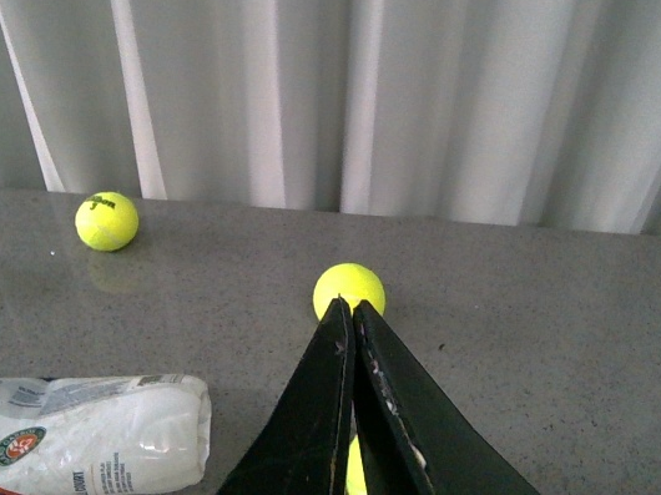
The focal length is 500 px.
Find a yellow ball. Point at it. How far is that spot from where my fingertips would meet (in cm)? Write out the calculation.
Where the fingertips would meet: pixel (337, 313), depth ≈ 10.0 cm
Yellow ball: pixel (105, 221), depth ≈ 55.5 cm
Forward = object depth − fingertip depth = 55.5 − 10.0 = 45.5 cm
Right of the fingertips ≈ -22.5 cm
Down from the fingertips ≈ -0.1 cm
Straight-line distance = √(forward² + right² + down²) = √(45.5² + (-22.5)² + (-0.1)²) = 50.8 cm
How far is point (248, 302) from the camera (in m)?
0.516
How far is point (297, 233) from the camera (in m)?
0.627
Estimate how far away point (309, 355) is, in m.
0.080
